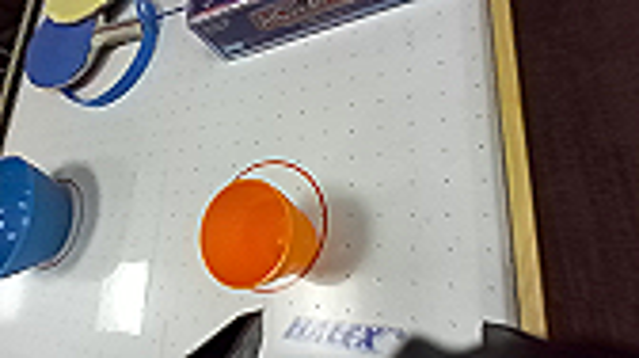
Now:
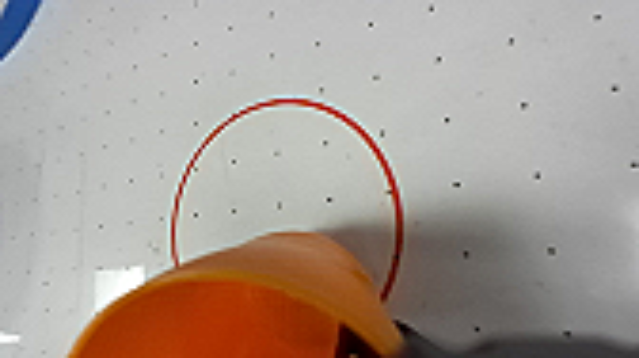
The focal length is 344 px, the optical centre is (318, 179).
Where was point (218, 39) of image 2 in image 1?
[252, 123]
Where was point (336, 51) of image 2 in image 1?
[309, 142]
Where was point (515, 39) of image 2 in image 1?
[381, 154]
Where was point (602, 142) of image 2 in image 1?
[403, 204]
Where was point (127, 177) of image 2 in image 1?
[191, 189]
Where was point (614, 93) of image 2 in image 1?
[410, 184]
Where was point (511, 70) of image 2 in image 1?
[377, 167]
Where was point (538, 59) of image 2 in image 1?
[388, 164]
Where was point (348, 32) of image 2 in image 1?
[315, 134]
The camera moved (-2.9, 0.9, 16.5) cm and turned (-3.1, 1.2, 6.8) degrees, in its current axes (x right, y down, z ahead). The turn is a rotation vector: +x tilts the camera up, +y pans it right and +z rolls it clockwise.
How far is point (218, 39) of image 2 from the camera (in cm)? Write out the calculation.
Match in image 1: (252, 123)
Lens distortion: small
Corrected for the turn = (252, 123) rotated by (3.1, -1.2, -6.8) degrees = (236, 112)
Shift in y = 112 − 39 = 73 px
Pixels from centre = 112 − 179 = -67 px
Depth = (focal length × move down − pixels from centre × move ahead) / shift = (344 × 0.9 − (-67) × 16.5) / 73 = (309.6 − (-1105.5)) / 73 = 1415.1 / 73 = 19.4 cm
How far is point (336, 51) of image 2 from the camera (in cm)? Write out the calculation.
Match in image 1: (309, 142)
Lens distortion: small
Corrected for the turn = (309, 142) rotated by (3.1, -1.2, -6.8) degrees = (296, 125)
Shift in y = 125 − 51 = 74 px
Pixels from centre = 125 − 179 = -54 px
Depth = (focal length × move down − pixels from centre × move ahead) / shift = (344 × 0.9 − (-54) × 16.5) / 74 = (309.6 − (-891)) / 74 = 1200.6 / 74 = 16.2 cm
